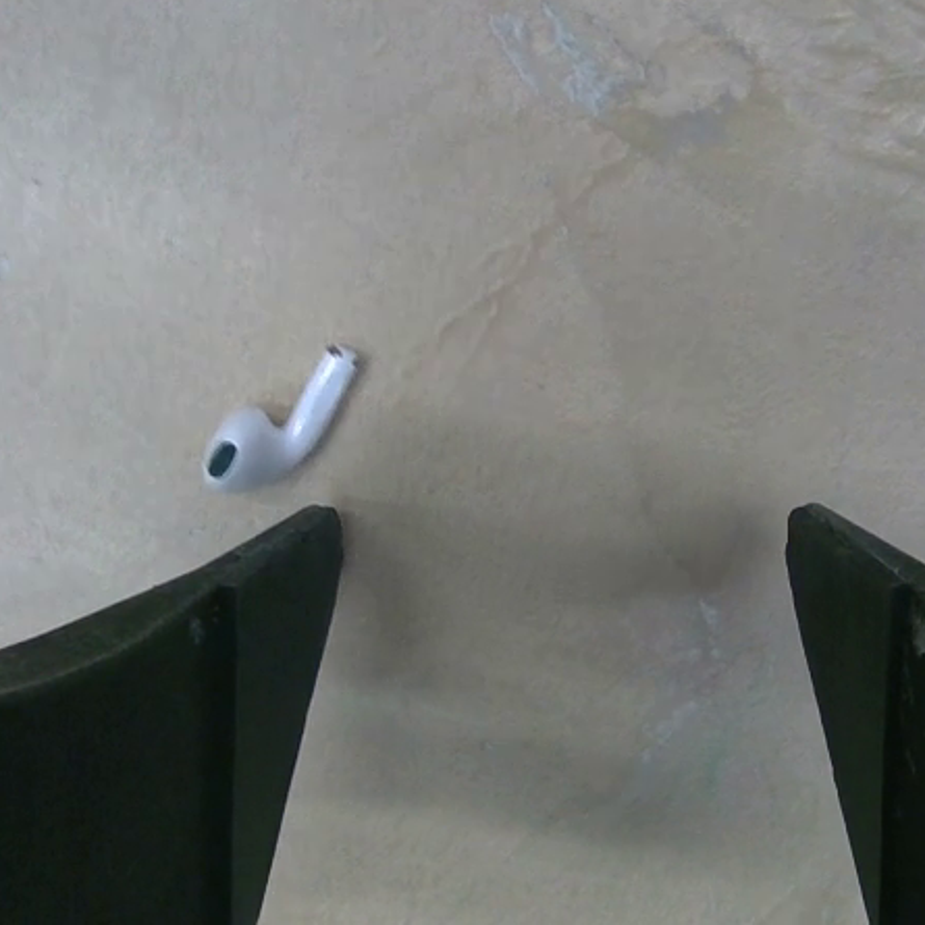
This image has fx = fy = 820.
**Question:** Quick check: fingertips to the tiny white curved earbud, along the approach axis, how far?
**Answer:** Approximately 0.010 m

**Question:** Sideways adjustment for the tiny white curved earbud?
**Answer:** 0.058 m left

